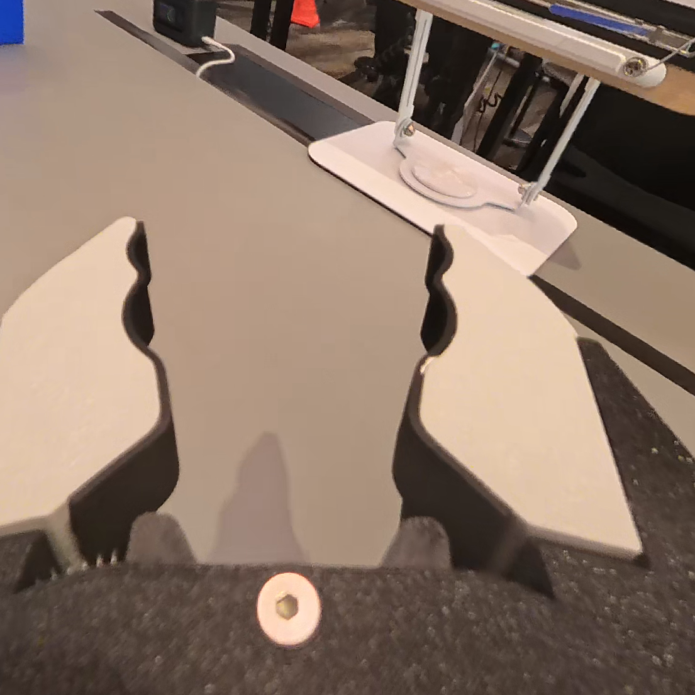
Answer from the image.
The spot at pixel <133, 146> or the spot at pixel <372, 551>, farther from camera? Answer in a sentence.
Of the spot at pixel <133, 146> and the spot at pixel <372, 551>, the more remote from the camera is the spot at pixel <133, 146>.

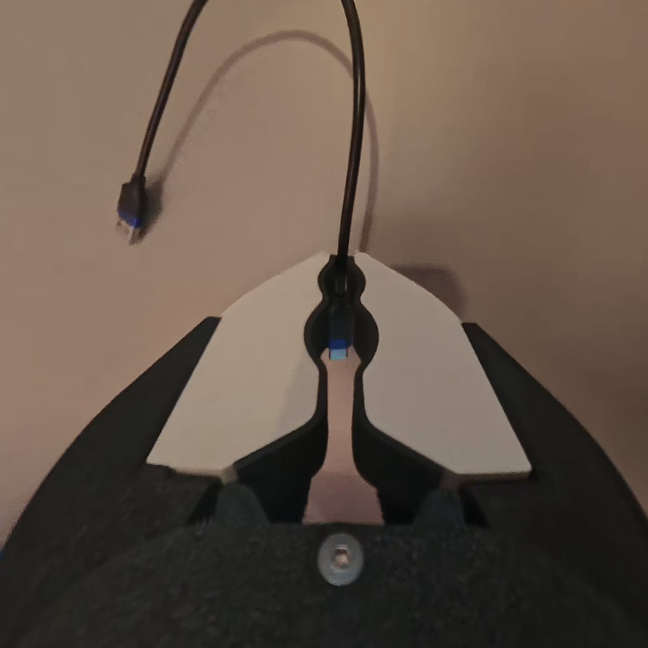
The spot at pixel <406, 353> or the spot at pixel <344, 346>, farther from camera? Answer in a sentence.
Of the spot at pixel <406, 353> and the spot at pixel <344, 346>, the more remote from the camera is the spot at pixel <344, 346>.

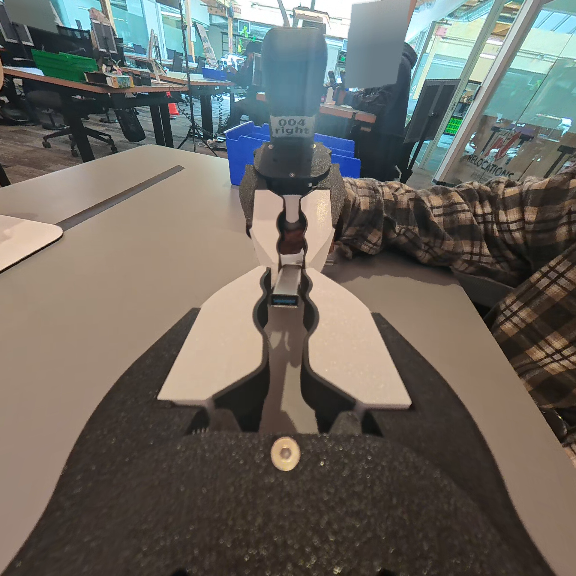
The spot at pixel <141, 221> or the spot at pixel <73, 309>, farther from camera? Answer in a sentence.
Of the spot at pixel <141, 221> and the spot at pixel <73, 309>, the more remote from the camera is the spot at pixel <141, 221>.

